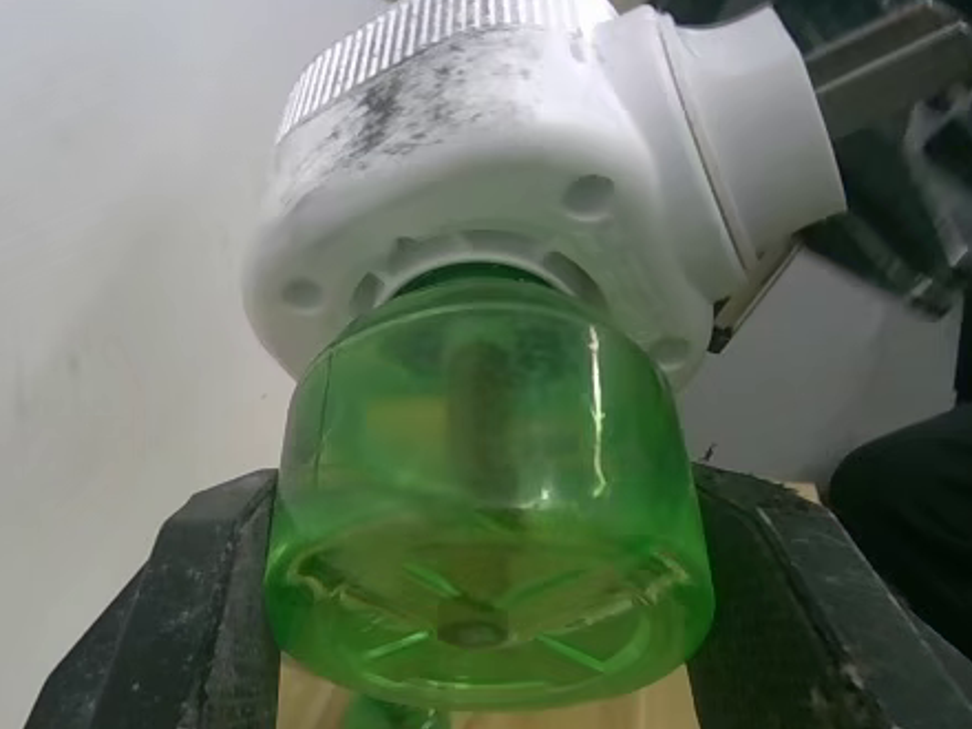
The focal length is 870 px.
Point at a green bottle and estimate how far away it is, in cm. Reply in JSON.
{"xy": [487, 544], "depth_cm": 7.3}
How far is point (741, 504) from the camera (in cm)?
8.0
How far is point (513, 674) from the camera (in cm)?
8.9
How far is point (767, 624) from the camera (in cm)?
7.1
